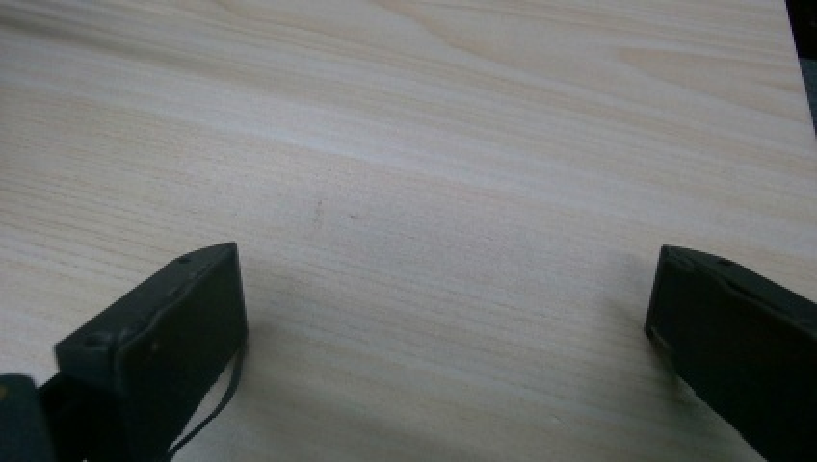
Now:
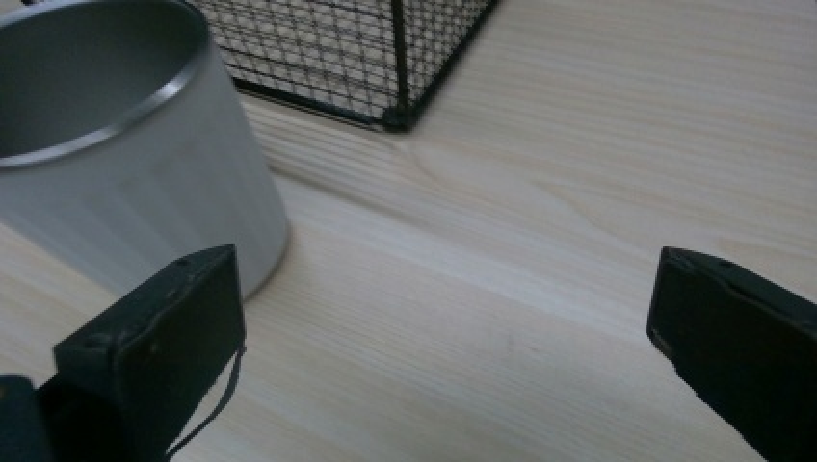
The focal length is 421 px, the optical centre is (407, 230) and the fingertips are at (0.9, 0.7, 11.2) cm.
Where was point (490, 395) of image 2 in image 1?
[282, 290]
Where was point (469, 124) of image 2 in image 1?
out of view
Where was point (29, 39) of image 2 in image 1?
out of view
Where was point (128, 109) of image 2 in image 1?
out of view
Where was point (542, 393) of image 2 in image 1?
[364, 276]
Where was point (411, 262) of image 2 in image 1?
[180, 120]
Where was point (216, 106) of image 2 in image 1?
out of view
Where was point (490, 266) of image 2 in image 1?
[299, 112]
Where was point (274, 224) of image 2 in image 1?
out of view
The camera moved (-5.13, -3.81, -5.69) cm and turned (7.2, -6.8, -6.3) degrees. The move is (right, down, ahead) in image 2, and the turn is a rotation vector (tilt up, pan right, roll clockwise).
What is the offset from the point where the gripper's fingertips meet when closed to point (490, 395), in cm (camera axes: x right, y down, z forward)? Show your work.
Match in image 1: (282, 290)
Lens distortion: small
With the camera's turn undone = (282, 290) rotated by (-7.2, 6.8, 6.3) degrees = (324, 331)
Shift in x = 324 - 490 = -166 px
Pixels from centre = 324 - 407 = -83 px
Depth = (focal length × move right - pixels from centre × move ahead) / shift = (421 × (-5.13) - (-83) × (-5.69)) / (-166) = (-2159.73 - 472.27) / (-166) = -2632 / (-166) = 15.9 cm
Right of the camera = (x - centre x) × depth / focal length = (490 - 407) × 15.9 / 421 = 3.1 cm
Down from the camera = (y - centre y) × depth / focal length = (395 - 230) × 15.9 / 421 = 6.2 cm
Offset = (right, down, depth) - fingertips = (3.1, 6.2, 15.9) - (0.9, 0.7, 11.2) = (2.2, 5.5, 4.7) cm
Would the fingertips close on that exact spot? no
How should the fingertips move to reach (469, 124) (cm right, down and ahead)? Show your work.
Match in image 1: out of view, so can't triangulate
Estimated depth ≈ 24.1 cm
Right of the camera = (x - centre x) × depth / focal length = (469 - 407) × 24.1 / 421 = 3.5 cm
Down from the camera = (y - centre y) × depth / focal length = (124 - 230) × 24.1 / 421 = -6.1 cm
Offset = (right, down, depth) - fingertips = (3.5, -6.1, 24.1) - (0.9, 0.7, 11.2) = (2.6, -6.8, 12.9) cm
Would the fingertips close on that exact spot? no
